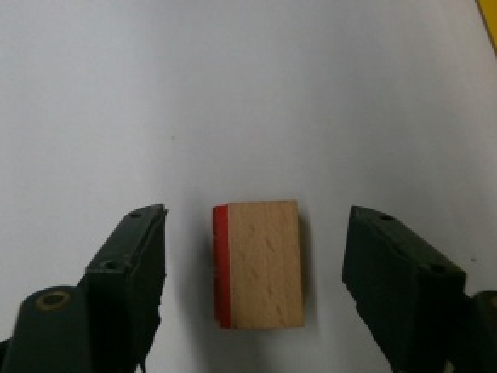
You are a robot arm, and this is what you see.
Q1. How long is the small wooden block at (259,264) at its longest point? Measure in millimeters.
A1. Estimated 36 millimeters.

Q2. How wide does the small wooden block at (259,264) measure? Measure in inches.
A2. Close to 1.0 inches.

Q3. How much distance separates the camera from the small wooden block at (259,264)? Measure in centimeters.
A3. About 10.5 centimeters from the camera.

